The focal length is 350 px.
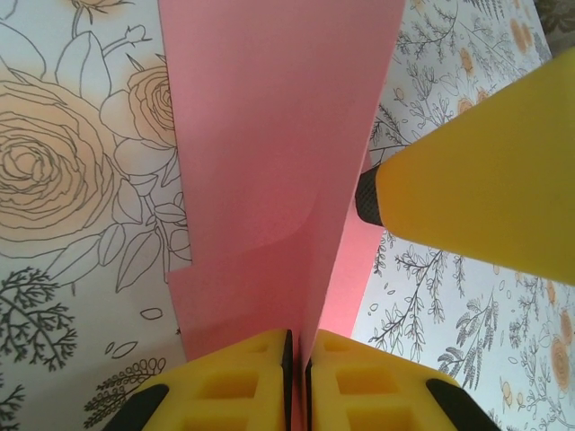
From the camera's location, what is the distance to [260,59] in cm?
11.7

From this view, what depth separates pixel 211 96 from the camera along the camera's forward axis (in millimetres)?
112

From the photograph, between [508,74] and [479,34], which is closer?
[479,34]

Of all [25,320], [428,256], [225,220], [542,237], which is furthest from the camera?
[428,256]

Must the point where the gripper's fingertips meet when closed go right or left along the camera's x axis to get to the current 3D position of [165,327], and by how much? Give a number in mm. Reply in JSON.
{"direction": "left", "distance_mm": 35}

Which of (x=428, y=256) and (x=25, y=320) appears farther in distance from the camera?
(x=428, y=256)

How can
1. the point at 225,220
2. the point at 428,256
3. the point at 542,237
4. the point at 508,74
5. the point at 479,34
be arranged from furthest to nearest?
the point at 508,74 → the point at 479,34 → the point at 428,256 → the point at 225,220 → the point at 542,237

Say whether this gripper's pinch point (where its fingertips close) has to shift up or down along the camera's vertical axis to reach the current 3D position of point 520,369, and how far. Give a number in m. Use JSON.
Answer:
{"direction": "down", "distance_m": 0.066}

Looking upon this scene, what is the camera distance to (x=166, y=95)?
10.5 cm

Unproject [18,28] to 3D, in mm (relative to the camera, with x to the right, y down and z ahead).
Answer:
(-66, -46, 84)

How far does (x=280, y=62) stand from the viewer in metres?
0.118

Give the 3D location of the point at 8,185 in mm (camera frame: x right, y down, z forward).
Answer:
(-63, -7, 77)

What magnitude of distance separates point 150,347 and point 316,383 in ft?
0.161

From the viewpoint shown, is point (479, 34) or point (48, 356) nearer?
point (48, 356)

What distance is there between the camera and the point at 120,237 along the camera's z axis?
0.090 m

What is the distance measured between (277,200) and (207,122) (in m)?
0.033

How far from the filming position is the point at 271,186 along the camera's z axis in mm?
112

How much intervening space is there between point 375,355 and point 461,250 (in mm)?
29

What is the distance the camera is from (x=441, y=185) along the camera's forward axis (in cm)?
6.1

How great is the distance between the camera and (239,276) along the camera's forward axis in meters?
0.106

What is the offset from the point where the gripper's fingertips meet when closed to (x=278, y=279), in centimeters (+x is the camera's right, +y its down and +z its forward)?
(-0.6, -1.5, 1.2)

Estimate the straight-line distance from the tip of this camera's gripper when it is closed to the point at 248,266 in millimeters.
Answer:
28

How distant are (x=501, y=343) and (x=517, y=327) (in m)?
0.031

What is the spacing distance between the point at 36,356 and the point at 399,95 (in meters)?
0.192

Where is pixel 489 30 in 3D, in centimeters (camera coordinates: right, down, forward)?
(18.2, -17.1, 31.8)

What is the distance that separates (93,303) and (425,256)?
0.150 m

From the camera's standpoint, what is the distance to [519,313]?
241mm
